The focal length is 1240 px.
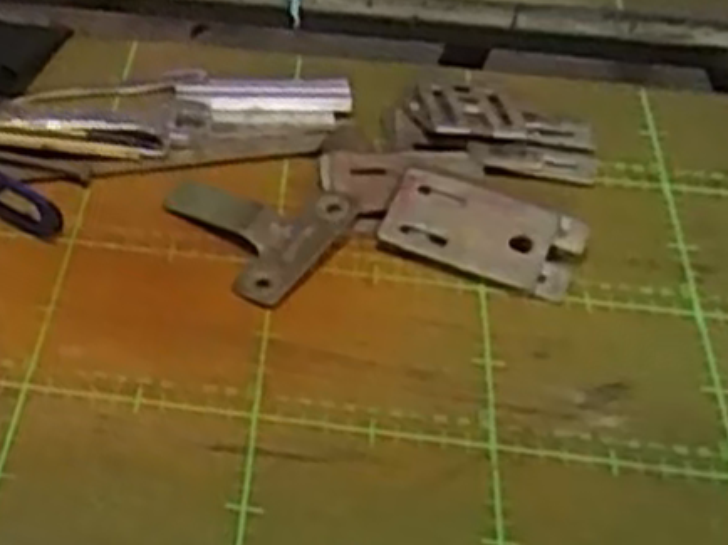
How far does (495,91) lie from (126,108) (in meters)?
0.214

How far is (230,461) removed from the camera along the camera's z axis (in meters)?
0.513

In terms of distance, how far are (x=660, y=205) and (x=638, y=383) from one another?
0.457 feet

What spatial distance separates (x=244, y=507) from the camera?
1.633 ft

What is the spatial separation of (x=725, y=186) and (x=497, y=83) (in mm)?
138

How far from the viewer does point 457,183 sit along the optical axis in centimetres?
64.9

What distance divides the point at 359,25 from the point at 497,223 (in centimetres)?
24.7

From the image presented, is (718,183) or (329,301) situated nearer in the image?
(329,301)

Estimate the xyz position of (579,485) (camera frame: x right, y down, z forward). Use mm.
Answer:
(88, 89, 540)

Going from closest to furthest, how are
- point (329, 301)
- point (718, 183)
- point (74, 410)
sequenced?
1. point (74, 410)
2. point (329, 301)
3. point (718, 183)

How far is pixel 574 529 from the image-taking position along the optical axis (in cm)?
51.9

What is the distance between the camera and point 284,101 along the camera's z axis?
703mm

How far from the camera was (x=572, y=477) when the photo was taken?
0.542 meters

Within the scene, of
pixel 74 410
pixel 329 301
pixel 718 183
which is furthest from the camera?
pixel 718 183

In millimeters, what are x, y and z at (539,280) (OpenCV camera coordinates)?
(82, 4, 619)

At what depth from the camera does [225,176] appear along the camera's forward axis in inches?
25.71

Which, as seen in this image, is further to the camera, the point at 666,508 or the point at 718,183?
the point at 718,183

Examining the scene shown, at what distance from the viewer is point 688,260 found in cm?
65.0

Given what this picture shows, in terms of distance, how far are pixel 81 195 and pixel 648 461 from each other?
298 millimetres

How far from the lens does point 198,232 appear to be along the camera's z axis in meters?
0.616

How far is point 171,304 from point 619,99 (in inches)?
12.33

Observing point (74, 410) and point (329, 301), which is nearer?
point (74, 410)

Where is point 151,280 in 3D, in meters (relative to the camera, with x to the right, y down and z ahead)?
(-0.102, 0.004, 0.589)
